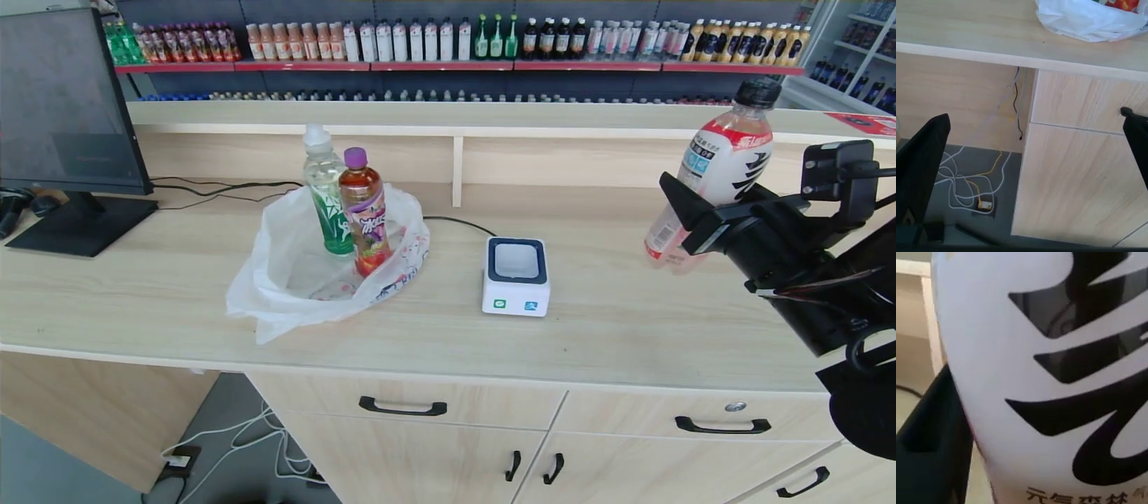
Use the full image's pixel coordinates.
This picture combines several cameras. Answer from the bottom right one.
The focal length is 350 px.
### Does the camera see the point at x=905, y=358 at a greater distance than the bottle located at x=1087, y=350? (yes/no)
Yes

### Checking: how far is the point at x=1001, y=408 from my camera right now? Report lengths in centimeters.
Around 7.7 cm

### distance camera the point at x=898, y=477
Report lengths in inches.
Around 3.0 in

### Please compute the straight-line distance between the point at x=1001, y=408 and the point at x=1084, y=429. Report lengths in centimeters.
Around 1.8 cm

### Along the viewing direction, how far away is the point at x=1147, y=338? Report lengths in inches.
Around 2.5 in

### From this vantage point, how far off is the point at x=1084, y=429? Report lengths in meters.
Around 0.074 m

